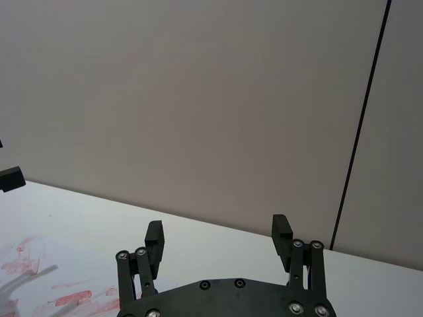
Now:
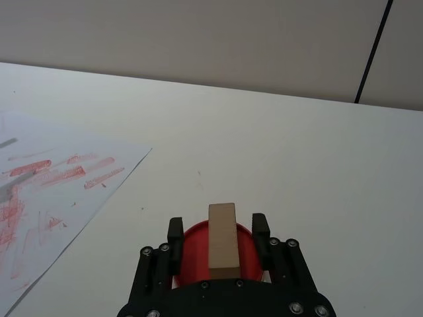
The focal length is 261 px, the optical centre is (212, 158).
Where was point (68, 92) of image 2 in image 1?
[99, 220]
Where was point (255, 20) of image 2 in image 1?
[255, 182]
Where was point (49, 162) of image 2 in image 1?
[89, 292]
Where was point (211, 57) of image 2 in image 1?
[219, 202]
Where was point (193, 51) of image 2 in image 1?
[206, 197]
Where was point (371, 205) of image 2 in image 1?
out of view
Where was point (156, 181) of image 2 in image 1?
out of view
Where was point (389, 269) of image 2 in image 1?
out of view
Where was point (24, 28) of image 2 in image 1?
[68, 162]
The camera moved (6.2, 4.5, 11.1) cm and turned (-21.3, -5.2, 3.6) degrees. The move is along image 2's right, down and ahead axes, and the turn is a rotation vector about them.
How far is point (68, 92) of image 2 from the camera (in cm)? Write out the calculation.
In image 1: (99, 220)
Lens distortion: small
With the camera's turn undone = (99, 220) rotated by (21.3, 5.2, -3.6) degrees = (129, 127)
Disparity in x = 129 − 68 = 61 px
Pixels from centre = 129 − 212 = -83 px
Depth = (focal length × move right − pixels from centre × move ahead) ÷ disparity = (261 × 6.2 − (-83) × 11.1) ÷ 61 = (1618.2 − (-921.3)) ÷ 61 = 2539.5 ÷ 61 = 41.6 cm
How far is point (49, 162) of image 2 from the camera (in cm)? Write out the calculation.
In image 1: (89, 292)
Lens distortion: small
With the camera's turn undone = (89, 292) rotated by (21.3, 5.2, -3.6) degrees = (133, 188)
Disparity in x = 133 − 49 = 84 px
Pixels from centre = 133 − 212 = -79 px
Depth = (focal length × move right − pixels from centre × move ahead) ÷ disparity = (261 × 6.2 − (-79) × 11.1) ÷ 84 = (1618.2 − (-876.9)) ÷ 84 = 2495.1 ÷ 84 = 29.7 cm
